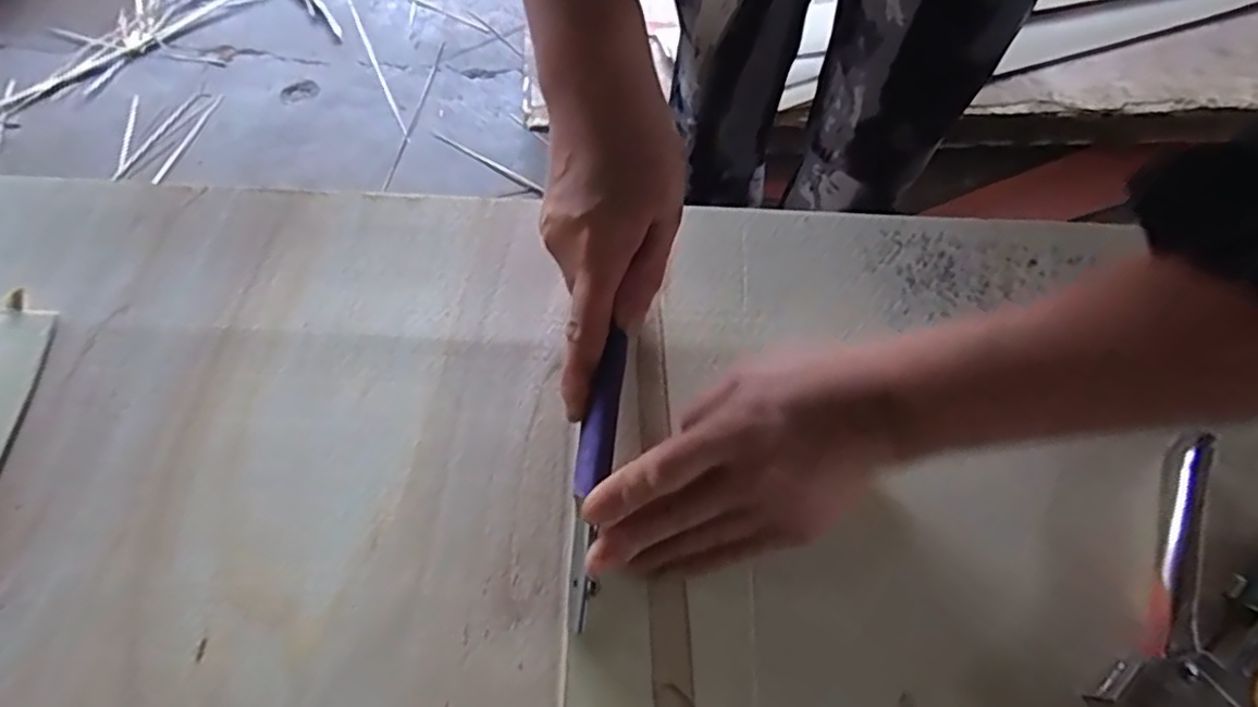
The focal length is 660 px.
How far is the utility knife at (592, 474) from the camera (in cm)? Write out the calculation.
Edges: (612, 326), (574, 627)
True size across the line of sight ≈ 14.8 cm
Size in pixels = √((612 - 574)² + (627 - 326)²) = 303 px
Distance = focal length × true size / size in pixels = 660 × 14.8 / 303 = 32.2 cm
